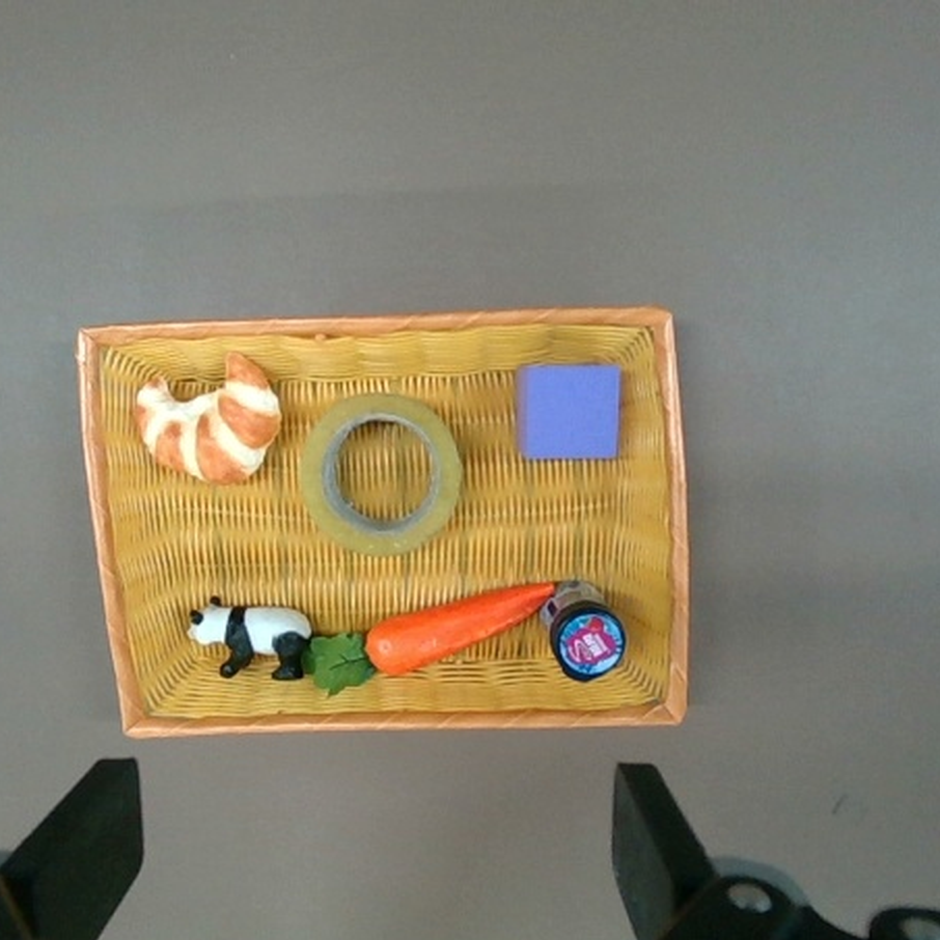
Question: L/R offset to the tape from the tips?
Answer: left by 1.0 in

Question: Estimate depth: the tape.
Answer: 21.8 in

